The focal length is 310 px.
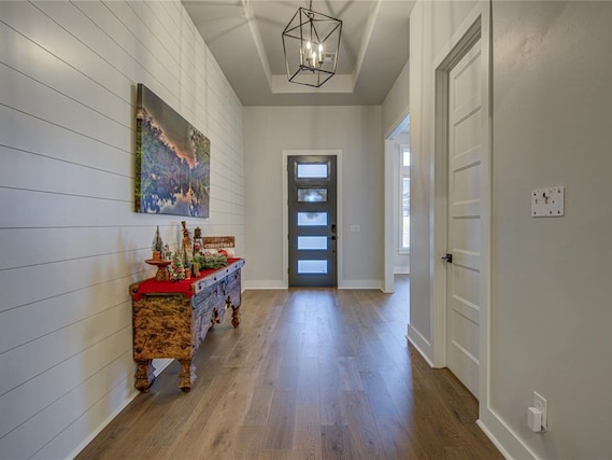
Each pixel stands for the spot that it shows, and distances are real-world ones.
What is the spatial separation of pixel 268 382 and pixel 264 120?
14.1 feet

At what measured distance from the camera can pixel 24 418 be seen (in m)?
1.26

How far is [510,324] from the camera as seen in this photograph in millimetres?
1452

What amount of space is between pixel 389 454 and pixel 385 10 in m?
3.43

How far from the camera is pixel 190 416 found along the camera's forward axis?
1.83 m

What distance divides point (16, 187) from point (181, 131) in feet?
5.24

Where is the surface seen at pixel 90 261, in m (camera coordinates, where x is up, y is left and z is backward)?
(-0.16, 1.12, -1.66)

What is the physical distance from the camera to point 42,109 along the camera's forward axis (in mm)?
1361

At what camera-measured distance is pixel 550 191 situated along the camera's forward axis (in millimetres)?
1197

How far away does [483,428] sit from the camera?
5.36 ft

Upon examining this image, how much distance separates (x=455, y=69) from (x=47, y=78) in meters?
2.44

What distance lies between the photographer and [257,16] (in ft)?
11.3

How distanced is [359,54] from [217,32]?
177 centimetres

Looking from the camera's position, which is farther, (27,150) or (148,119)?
(148,119)

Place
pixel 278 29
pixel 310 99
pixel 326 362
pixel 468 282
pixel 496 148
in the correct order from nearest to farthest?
pixel 496 148
pixel 468 282
pixel 326 362
pixel 278 29
pixel 310 99

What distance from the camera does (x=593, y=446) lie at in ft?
3.40

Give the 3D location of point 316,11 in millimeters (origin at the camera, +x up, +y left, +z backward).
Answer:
(2369, -121, -3379)

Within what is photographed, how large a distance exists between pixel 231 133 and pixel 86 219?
325 centimetres

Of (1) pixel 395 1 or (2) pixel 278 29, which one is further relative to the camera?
(2) pixel 278 29

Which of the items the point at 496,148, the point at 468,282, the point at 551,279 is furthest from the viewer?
the point at 468,282

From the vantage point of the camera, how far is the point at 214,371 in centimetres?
238

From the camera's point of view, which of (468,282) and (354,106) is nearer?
(468,282)

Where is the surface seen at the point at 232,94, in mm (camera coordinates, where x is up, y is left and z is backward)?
(2004, 1076, -4640)
